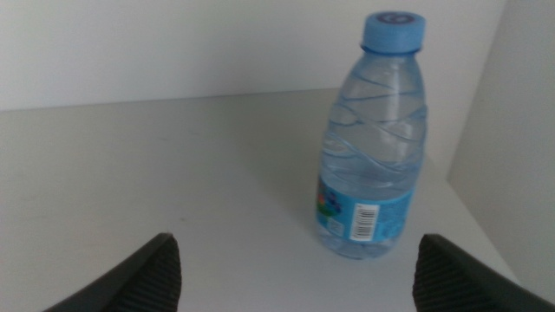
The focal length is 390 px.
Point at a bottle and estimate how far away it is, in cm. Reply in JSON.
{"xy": [359, 212], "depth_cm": 24.6}
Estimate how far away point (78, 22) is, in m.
0.435
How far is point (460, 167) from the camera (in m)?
0.586
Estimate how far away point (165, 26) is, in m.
0.450
